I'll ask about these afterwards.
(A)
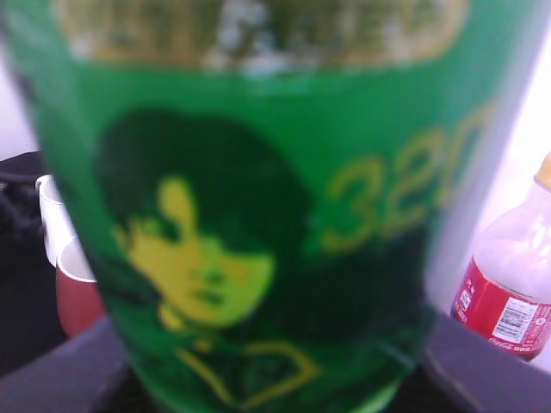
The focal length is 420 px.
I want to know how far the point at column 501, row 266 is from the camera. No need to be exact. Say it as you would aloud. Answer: two hundred fifty-five millimetres
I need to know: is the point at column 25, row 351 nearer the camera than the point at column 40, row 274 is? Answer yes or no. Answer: yes
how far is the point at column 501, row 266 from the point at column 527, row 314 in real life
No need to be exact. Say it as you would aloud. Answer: thirty millimetres
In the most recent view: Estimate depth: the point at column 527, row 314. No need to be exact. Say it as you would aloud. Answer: two hundred forty-nine millimetres
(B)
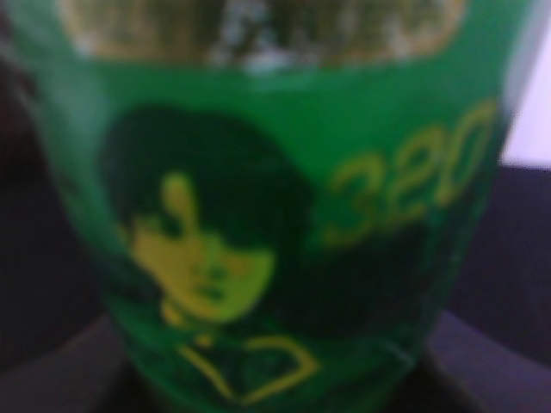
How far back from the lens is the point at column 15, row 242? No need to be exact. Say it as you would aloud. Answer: one hundred seventy millimetres
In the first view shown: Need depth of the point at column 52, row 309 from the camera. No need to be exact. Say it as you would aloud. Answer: four hundred eleven millimetres
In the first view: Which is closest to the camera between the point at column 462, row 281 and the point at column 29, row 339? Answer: the point at column 462, row 281
